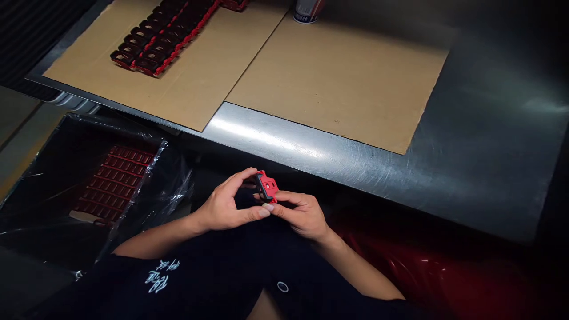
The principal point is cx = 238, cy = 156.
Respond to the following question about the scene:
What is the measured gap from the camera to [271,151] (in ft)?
0.991

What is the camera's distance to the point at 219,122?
0.315 meters

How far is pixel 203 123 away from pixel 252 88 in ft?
0.508

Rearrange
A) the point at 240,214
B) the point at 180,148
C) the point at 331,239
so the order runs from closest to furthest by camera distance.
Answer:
the point at 240,214 < the point at 331,239 < the point at 180,148

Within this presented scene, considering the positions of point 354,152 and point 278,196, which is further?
point 354,152

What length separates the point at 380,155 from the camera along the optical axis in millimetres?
299

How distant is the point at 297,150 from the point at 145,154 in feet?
2.058

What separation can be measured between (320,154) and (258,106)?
0.197 meters

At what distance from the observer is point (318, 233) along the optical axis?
0.207 metres

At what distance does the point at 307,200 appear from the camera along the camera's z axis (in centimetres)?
22.0

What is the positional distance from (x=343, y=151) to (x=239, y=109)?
25.5 cm

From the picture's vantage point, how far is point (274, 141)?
12.04 inches

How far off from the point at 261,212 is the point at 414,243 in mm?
926

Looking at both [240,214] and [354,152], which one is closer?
[240,214]

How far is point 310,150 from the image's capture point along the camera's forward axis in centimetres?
29.9

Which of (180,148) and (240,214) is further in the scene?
(180,148)

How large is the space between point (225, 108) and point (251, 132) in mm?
94

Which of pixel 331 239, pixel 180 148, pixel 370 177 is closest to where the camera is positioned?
pixel 331 239

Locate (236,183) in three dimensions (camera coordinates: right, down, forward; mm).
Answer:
(-3, 56, 219)

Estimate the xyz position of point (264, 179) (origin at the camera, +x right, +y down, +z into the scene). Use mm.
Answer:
(40, 45, 213)

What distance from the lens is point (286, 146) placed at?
30.2 centimetres

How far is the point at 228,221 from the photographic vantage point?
19.2cm

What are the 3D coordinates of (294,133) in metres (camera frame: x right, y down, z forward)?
(0.124, -0.069, 0.306)
